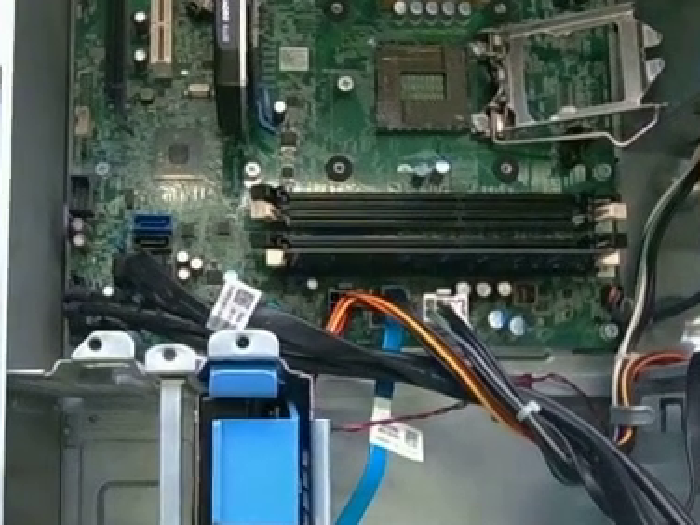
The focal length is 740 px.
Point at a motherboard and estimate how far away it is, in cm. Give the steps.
Pixel: (291, 82)
Endpoints: (73, 130), (596, 130)
Size in the image = 596 − 73 = 523 px
True size ≈ 23.1 cm
Distance = focal length × true size / size in the image = 740 × 23.1 / 523 = 32.7 cm
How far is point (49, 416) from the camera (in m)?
0.31
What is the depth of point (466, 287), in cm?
31.4
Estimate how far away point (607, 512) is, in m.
0.25
